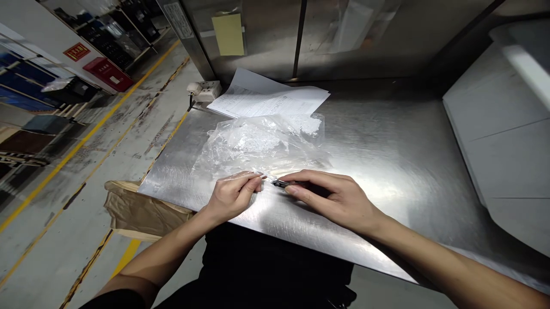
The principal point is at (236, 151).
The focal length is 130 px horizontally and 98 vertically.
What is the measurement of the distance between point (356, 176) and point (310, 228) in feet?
0.511

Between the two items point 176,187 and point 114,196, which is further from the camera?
point 114,196

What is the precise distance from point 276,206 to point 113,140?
2.461 m

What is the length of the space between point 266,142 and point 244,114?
0.478ft

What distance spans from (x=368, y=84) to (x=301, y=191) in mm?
424

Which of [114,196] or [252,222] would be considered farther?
[114,196]

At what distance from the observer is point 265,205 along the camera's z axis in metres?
0.270

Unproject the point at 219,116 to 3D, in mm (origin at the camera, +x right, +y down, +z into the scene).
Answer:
(-56, -153, 437)

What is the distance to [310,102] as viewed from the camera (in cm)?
36.5

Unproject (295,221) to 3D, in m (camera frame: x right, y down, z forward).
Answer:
(0.108, 0.167, 0.245)

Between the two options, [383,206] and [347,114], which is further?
[347,114]

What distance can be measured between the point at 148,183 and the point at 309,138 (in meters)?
0.448

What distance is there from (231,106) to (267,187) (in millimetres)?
337

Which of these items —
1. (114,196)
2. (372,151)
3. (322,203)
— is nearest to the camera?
(322,203)

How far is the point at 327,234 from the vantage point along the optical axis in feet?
0.741

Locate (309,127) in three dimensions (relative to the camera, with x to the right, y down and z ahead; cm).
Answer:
(17.7, -8.0, 32.5)

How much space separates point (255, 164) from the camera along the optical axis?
0.310 m

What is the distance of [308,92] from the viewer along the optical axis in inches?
14.95

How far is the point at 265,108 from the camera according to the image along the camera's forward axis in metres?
0.393

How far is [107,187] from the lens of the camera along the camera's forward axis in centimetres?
57.7

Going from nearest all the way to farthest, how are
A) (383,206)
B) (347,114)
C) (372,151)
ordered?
(383,206) < (372,151) < (347,114)

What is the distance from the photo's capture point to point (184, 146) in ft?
1.310

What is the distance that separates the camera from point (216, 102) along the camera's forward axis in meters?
0.447
